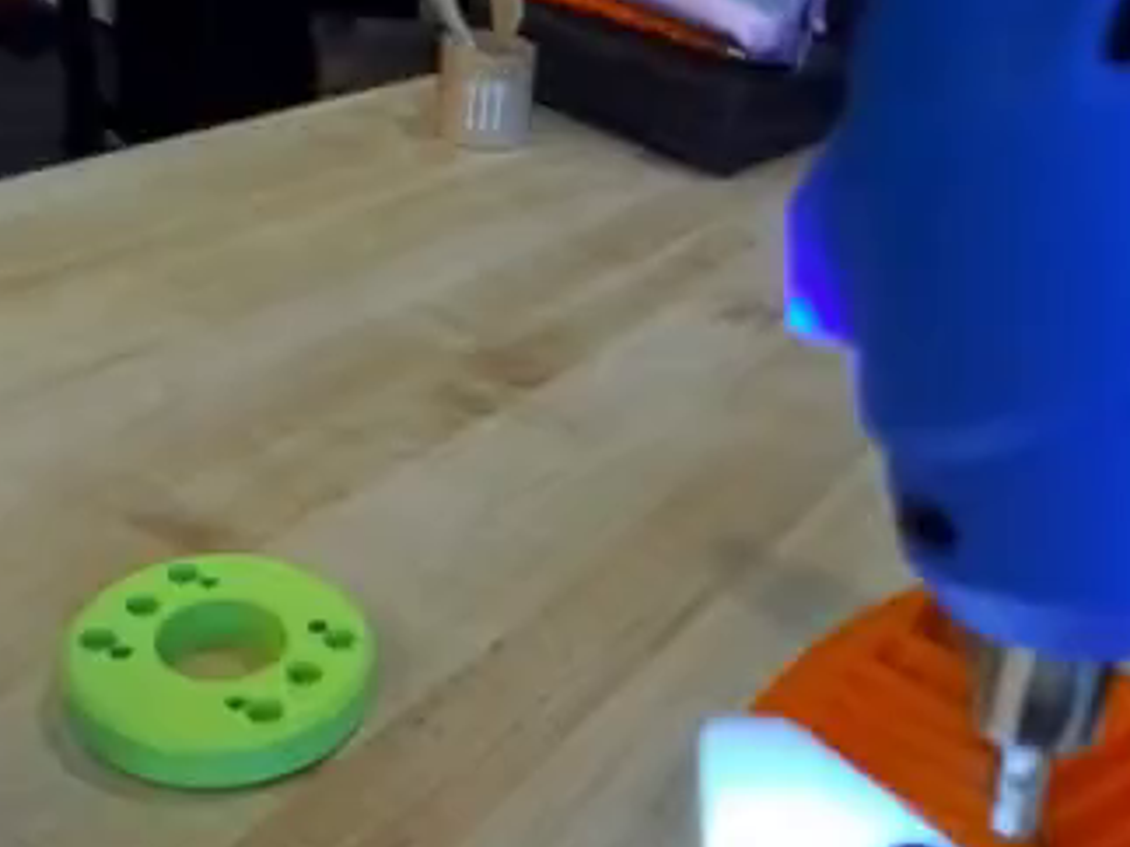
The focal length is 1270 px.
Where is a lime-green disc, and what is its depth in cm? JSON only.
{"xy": [218, 652], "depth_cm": 39.7}
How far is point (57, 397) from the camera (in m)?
0.506
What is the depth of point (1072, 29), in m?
0.072
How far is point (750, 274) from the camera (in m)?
0.716
